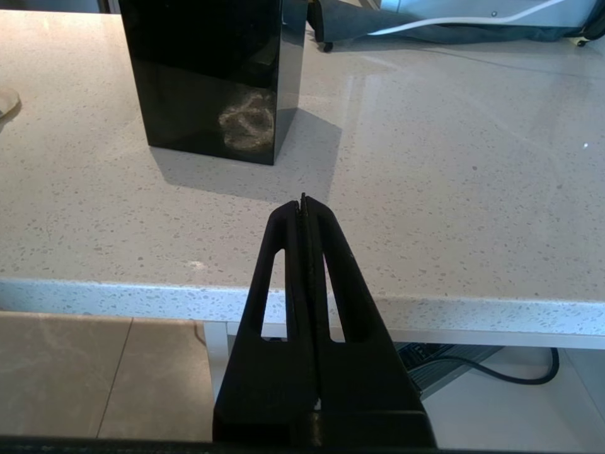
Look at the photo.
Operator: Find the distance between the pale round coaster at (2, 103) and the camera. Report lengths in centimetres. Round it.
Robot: 43 centimetres
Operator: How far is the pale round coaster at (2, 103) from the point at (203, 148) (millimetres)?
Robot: 251 millimetres
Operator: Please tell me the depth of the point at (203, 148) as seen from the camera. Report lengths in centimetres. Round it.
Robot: 38 centimetres
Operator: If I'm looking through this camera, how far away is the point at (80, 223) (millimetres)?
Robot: 307 millimetres
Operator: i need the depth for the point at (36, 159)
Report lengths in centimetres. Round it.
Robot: 36 centimetres
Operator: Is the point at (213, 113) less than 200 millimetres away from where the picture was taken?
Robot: no
